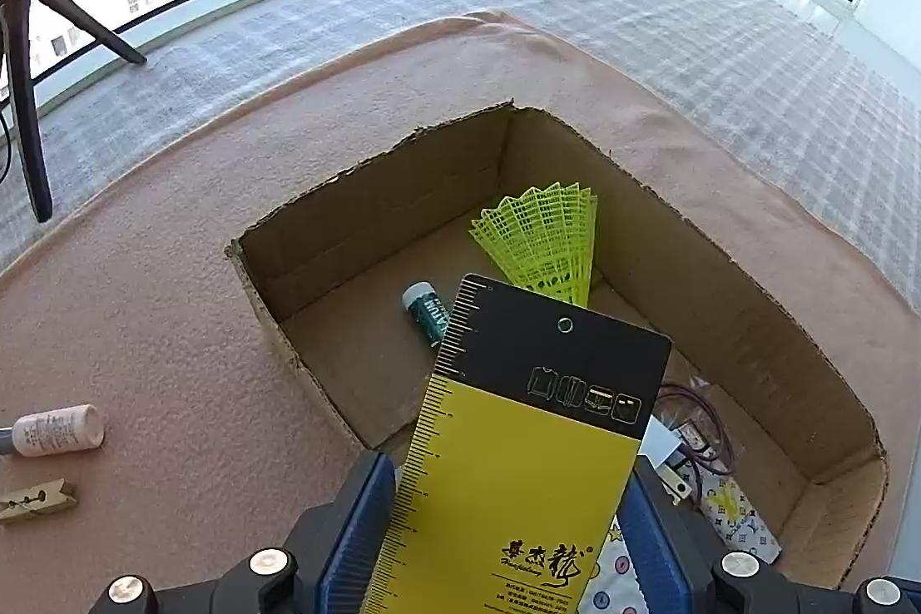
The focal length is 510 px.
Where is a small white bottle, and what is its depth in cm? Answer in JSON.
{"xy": [74, 427], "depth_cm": 16.9}
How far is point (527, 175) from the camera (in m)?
0.277
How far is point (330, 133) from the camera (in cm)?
31.0
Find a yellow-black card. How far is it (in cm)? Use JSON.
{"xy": [541, 393], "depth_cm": 11.2}
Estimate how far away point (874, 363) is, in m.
0.295
